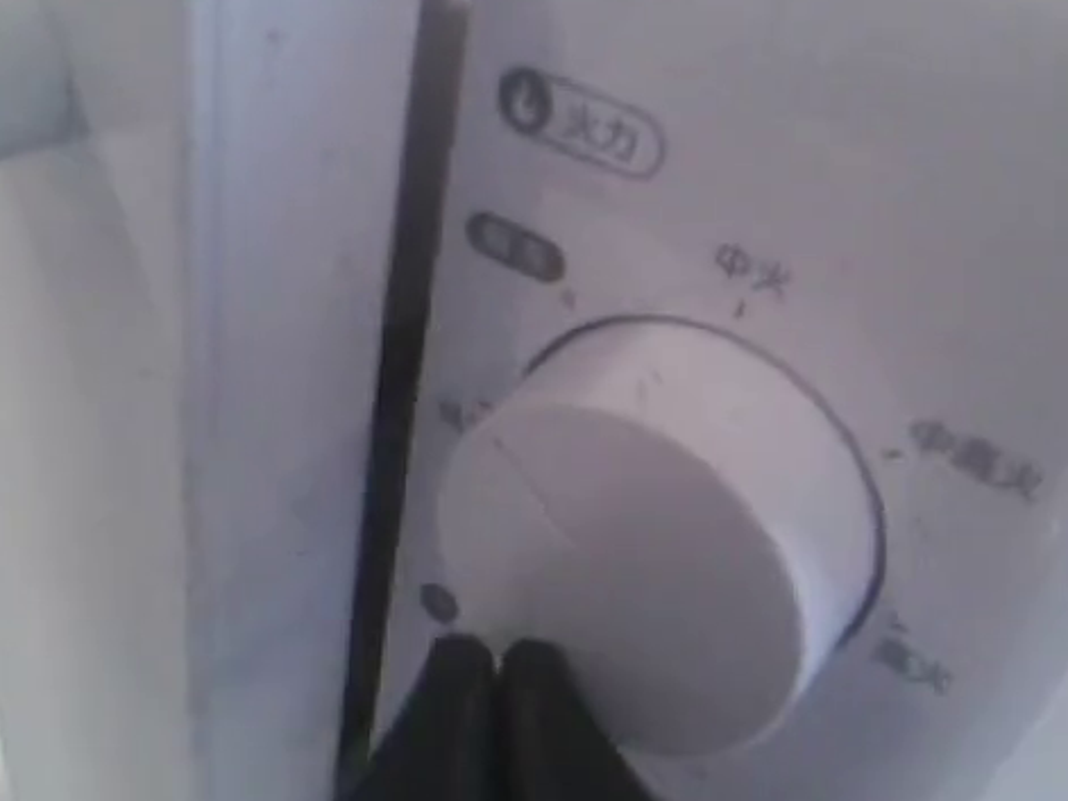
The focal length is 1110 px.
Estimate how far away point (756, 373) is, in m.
0.105
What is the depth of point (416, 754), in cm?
9.0
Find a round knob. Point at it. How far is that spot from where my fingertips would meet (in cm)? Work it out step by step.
Where the fingertips would meet: pixel (490, 724), depth: about 12.0 cm
Round knob: pixel (658, 577), depth: about 10.3 cm
Ahead = object depth - fingertip depth = 10.3 - 12.0 = -1.7 cm
Right of the fingertips: about 1.5 cm
Down from the fingertips: about -1.8 cm
Straight-line distance = sqrt(ahead^2 + right^2 + down^2) = sqrt((-1.7)^2 + 1.5^2 + (-1.8)^2) = 2.9 cm
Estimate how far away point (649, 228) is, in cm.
10.8
